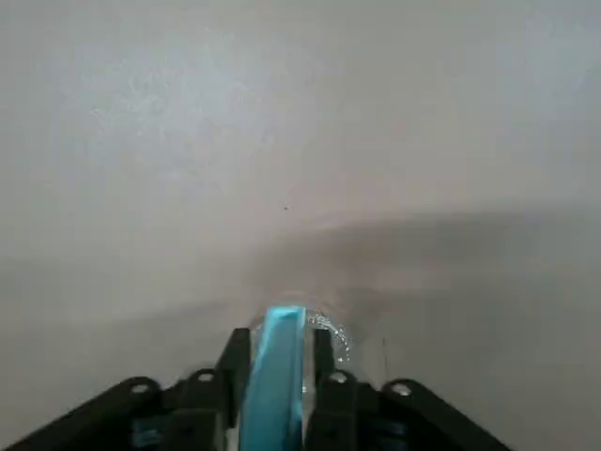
**Question:** Give the 3D distance separating the light blue cap near (272, 381) and point (458, 417).
**Answer:** 2.4 in

**Question:** Do you think point (377, 311) or the light blue cap near (272, 381) is closer to the camera?
**Answer:** the light blue cap near (272, 381)

**Question:** Point (458, 417) and point (42, 143): which of them is farther from the lens?
**Answer:** point (42, 143)

**Question:** Could you estimate how far point (40, 401) is from the camera?
**Answer:** 10.9 in

